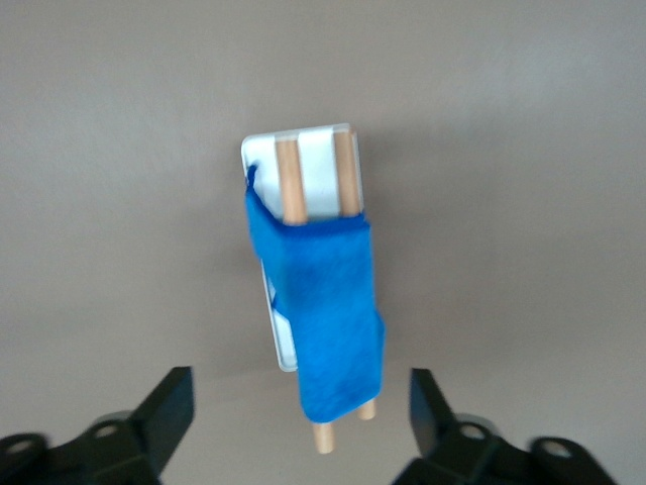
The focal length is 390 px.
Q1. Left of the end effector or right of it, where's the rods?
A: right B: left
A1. B

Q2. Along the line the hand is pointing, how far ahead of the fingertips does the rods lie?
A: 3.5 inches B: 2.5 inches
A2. A

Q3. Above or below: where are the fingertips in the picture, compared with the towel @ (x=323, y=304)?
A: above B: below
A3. B

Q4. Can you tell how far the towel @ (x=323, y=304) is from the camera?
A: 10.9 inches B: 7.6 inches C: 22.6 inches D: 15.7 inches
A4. A

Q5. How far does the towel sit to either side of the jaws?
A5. Right: 0.3 inches

